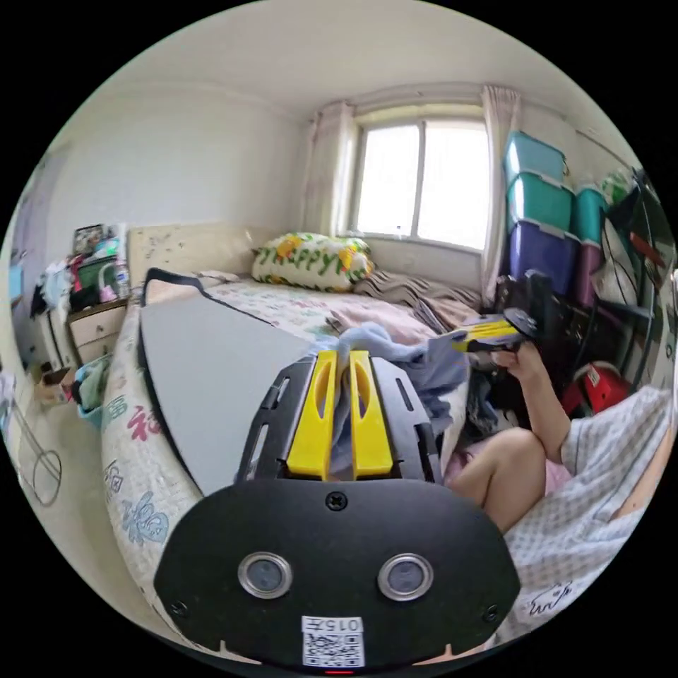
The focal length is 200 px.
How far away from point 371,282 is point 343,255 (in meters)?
0.295

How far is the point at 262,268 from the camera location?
1.560 m

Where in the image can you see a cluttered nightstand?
(92, 325)

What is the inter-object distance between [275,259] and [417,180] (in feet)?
5.037

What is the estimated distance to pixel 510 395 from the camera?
2.516 ft

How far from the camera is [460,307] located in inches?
33.80

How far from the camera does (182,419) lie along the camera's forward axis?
236 mm

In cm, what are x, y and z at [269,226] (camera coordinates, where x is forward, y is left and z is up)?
(199.6, 85.1, 139.8)

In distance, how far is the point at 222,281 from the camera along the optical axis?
4.631ft

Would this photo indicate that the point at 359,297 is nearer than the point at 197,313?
No

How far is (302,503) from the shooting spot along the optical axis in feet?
0.146

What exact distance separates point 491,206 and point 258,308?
1.653 meters

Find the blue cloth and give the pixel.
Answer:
(424, 361)

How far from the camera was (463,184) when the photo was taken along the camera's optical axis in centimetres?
122.0

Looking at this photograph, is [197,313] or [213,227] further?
[213,227]

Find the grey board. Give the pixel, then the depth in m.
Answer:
[212, 368], 0.375 m

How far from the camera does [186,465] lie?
17.2cm

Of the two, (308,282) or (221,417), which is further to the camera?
(308,282)

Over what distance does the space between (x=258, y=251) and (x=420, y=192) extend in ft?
5.538

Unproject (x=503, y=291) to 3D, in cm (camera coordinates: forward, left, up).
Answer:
(81.5, -84.9, 28.5)
